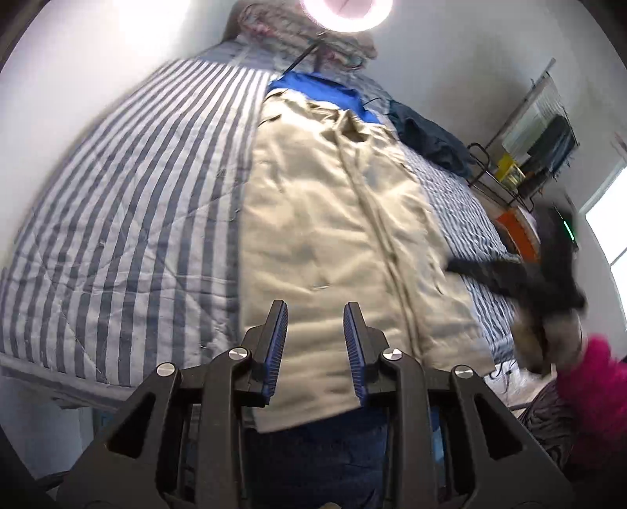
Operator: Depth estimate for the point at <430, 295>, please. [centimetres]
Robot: It's roughly 25.8 cm from the lens.
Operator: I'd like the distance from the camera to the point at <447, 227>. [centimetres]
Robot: Close to 42.6 cm.
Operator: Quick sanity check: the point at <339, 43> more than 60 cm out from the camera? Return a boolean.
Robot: true
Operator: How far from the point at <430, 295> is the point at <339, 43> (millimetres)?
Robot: ~1204 mm
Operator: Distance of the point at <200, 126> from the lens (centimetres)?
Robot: 31.1 cm.
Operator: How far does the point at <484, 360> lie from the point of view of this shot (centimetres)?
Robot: It's 22.1 cm away.
